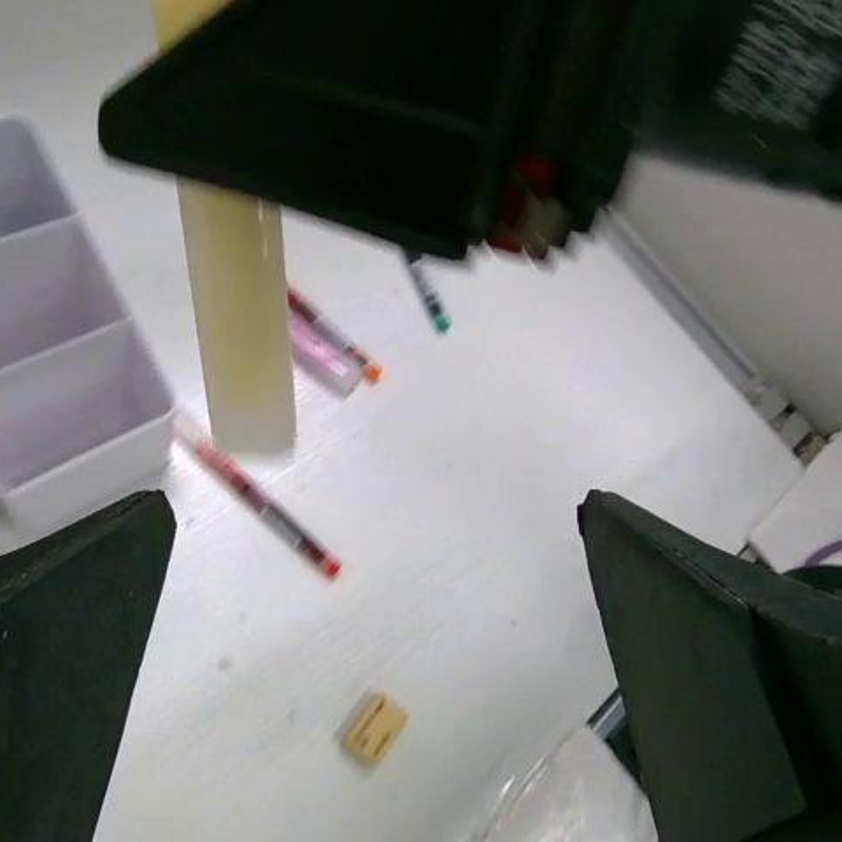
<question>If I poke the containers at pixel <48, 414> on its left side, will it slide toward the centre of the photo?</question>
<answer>yes</answer>
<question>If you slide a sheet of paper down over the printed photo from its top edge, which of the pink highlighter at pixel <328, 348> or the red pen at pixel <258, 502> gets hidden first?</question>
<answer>the pink highlighter</answer>
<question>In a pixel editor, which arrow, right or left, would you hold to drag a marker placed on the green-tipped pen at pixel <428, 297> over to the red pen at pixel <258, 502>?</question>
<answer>left</answer>
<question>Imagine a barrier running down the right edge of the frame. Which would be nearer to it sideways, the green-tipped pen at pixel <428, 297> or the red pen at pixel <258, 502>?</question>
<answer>the green-tipped pen</answer>
